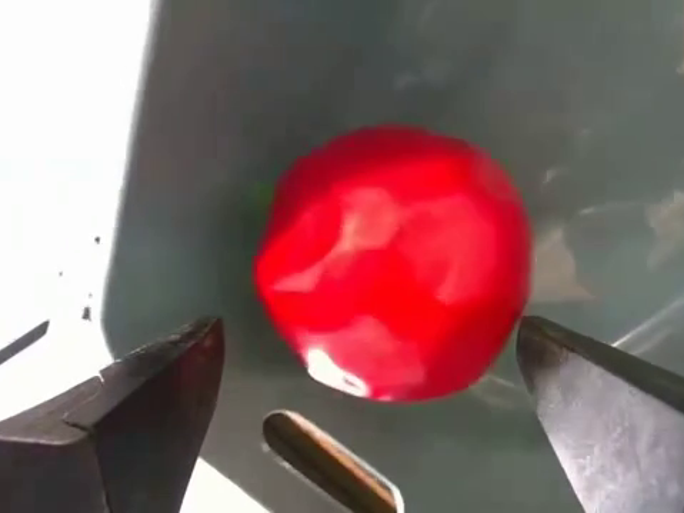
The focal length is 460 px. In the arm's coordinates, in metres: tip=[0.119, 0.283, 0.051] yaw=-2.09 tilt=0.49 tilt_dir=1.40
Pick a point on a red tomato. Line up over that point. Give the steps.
Red tomato: pixel (391, 302)
Spot straight below the gripper: (377, 340)
Error right in the image ≈ 0.006 m
Error up in the image ≈ 0.020 m
Image right, in the arm's axes = (cos(yaw), sin(yaw)) = (cos(-2.09), sin(-2.09)) = (-0.496, -0.868)
Image up, in the arm's axes = (-sin(yaw), cos(yaw)) = (0.868, -0.496)
Move = error right × image right + error up × image up = 0.006 × (-0.496, -0.868) + 0.020 × (0.868, -0.496) = (0.014, -0.015) m
New position = tip + move = (0.119, 0.283) + (0.014, -0.015) = (0.133, 0.268) m
Distance to move = √(0.014² + (-0.015)²) = 0.021 m
Lined up before moving (within 0.02 m)? 0.021 ≥ 0.02, so no
